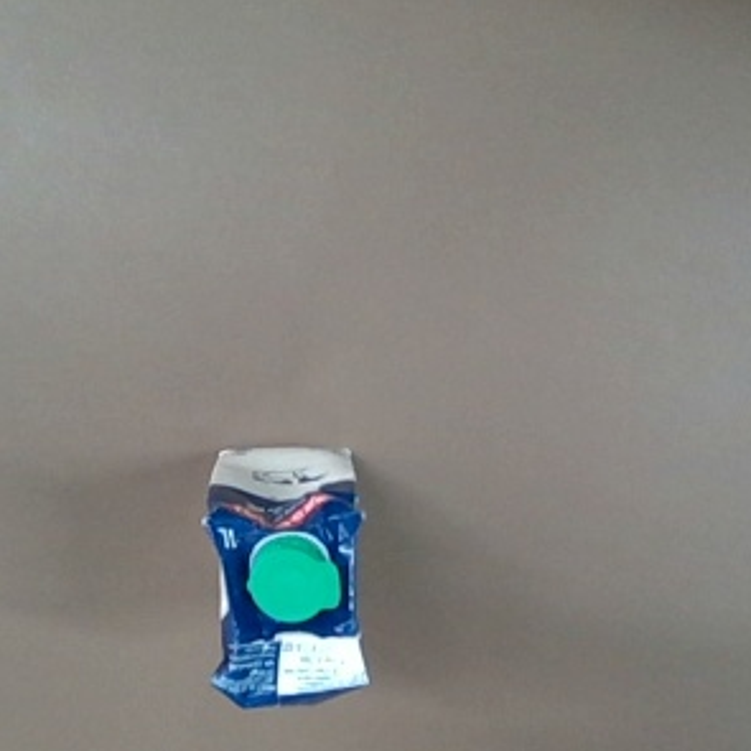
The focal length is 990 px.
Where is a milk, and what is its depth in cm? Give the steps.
Pixel: (291, 576)
Edge pixels: (222, 580), (355, 574)
Size in the image = √((355 − 222)² + (580 − 574)²) = 133 px
Physical size ≈ 5.1 cm
Depth = focal length × physical size ÷ size in the image = 990 × 5.1 ÷ 133 = 38.0 cm
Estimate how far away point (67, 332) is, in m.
0.552
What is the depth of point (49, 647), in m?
0.572
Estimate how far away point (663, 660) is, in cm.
58.9
